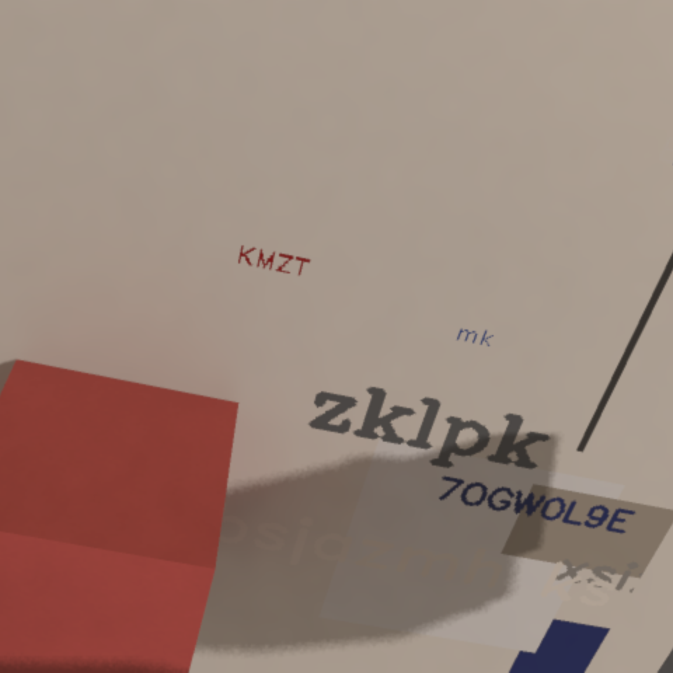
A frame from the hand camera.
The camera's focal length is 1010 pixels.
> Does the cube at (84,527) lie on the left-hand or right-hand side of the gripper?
left
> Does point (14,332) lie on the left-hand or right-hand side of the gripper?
left
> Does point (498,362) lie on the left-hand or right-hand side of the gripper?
right
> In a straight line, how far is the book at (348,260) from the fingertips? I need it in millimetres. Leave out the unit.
47
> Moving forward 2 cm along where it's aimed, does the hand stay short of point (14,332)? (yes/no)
Yes
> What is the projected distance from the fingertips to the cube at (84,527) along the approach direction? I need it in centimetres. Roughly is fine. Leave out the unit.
1
